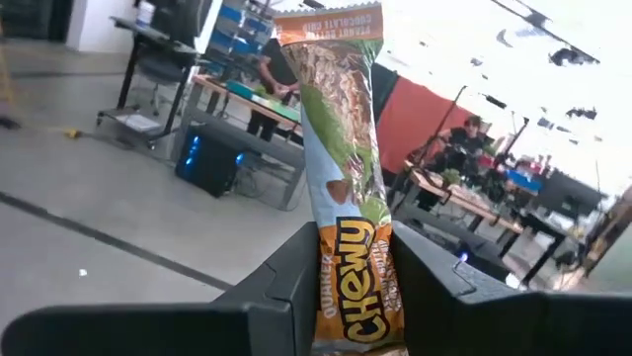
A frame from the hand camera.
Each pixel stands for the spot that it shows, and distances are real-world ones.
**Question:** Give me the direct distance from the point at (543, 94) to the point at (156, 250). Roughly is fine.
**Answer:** Around 4.1 m

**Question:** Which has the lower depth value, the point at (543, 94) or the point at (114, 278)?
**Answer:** The point at (114, 278)

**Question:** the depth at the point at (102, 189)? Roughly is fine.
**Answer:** Around 2.2 m

